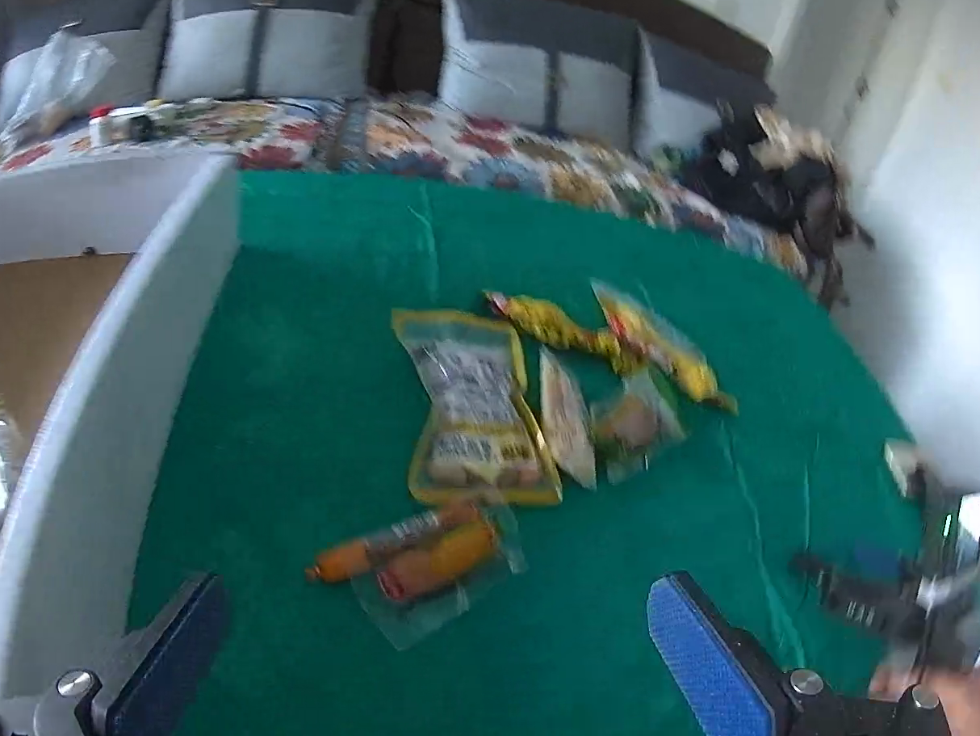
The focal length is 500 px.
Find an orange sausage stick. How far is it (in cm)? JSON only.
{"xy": [351, 560], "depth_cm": 23.8}
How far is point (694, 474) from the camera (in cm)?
33.5
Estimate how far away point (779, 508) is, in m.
0.328
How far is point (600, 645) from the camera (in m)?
0.242
